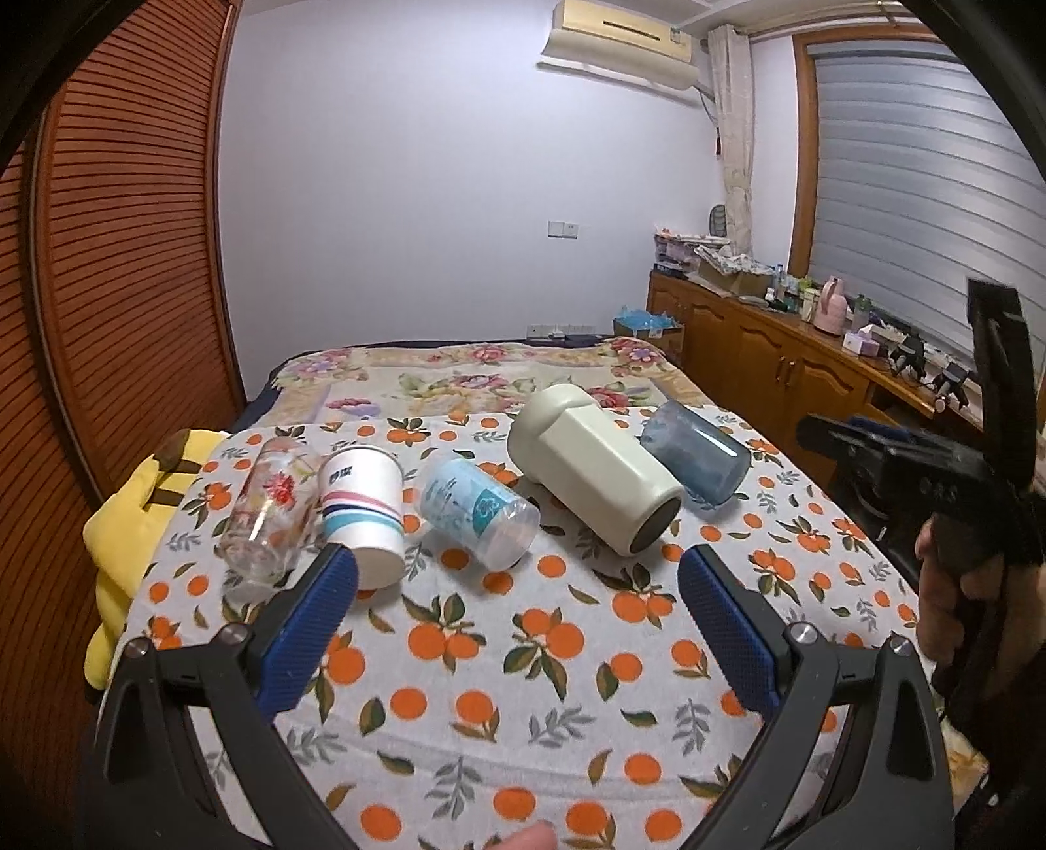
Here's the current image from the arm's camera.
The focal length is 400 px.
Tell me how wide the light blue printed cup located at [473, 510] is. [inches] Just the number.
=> 2.0
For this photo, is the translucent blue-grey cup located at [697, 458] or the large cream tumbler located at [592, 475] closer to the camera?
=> large cream tumbler
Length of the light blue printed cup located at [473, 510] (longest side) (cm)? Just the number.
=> 9.0
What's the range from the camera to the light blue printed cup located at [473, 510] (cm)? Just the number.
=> 25.5
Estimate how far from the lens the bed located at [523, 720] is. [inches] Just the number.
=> 7.0
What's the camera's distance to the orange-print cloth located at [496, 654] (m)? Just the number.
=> 0.214
